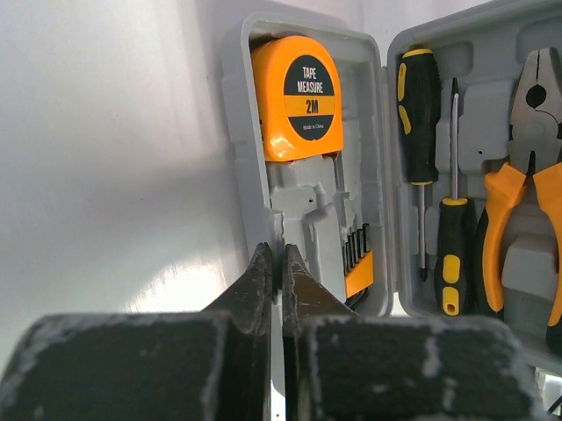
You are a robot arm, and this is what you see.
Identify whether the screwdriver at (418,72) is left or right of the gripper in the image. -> Right.
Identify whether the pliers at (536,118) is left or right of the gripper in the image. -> Right.
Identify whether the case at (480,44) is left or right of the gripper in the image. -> Right.
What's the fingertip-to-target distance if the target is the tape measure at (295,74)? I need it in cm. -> ~8.1 cm.
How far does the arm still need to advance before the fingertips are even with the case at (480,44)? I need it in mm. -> ~104 mm.
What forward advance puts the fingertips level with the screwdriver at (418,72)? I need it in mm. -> ~108 mm.
